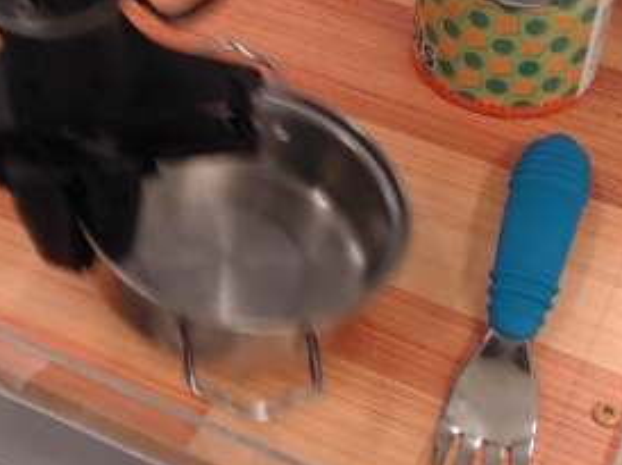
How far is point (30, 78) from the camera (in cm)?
35.1
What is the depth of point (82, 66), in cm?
34.9
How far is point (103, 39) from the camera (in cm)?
34.3
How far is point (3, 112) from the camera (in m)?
0.368
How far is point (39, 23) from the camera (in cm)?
32.6
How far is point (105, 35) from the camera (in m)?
0.342
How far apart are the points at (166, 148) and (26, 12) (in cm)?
7.5
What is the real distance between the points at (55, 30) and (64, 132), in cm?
4.5
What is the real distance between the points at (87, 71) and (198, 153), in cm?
5.3
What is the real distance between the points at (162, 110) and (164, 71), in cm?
1.3
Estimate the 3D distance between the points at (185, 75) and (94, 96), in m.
0.029
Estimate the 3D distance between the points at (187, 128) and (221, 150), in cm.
1.2
